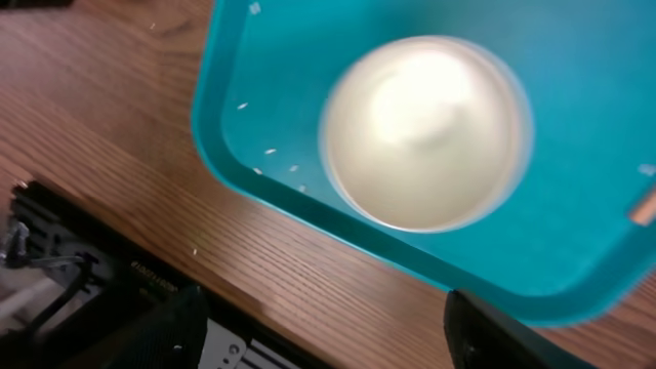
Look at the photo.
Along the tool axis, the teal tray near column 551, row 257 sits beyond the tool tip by 108 millimeters.
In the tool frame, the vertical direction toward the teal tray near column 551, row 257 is down.
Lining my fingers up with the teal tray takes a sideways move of 150 millimeters right.
